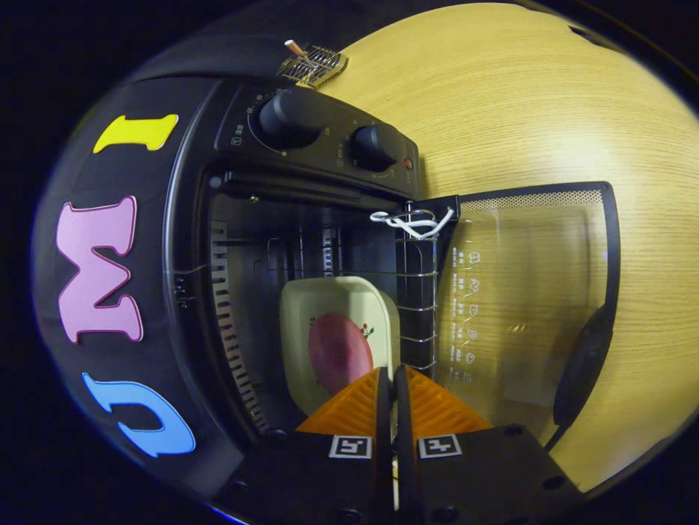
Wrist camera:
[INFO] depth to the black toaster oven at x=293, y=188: 120 millimeters
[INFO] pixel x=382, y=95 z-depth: 244 millimeters
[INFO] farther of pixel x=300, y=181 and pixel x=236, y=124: pixel x=300, y=181
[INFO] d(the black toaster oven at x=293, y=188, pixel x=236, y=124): 51 millimeters
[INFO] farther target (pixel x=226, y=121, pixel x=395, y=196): pixel x=395, y=196
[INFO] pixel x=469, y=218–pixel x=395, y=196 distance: 71 millimeters
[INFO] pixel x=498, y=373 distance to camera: 166 millimeters
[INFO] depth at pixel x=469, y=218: 187 millimeters
